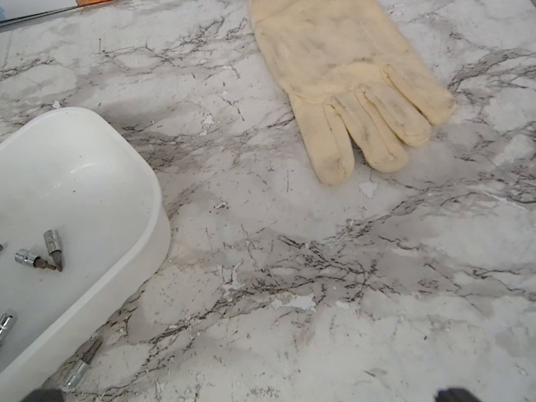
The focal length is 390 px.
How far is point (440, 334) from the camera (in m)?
0.271
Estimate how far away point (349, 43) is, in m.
0.391
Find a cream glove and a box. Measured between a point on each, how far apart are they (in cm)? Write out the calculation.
Cream glove: pixel (348, 74), depth ≈ 37.3 cm
Box: pixel (63, 170), depth ≈ 37.8 cm
Difference in the image plane ≈ 28.6 cm
Depth difference = 37.8 − 37.3 = 0.5 cm
Distance = √(difference in the image plane² + depth difference²) = √(28.6² + 0.5²) = 28.6 cm
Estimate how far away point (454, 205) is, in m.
0.311
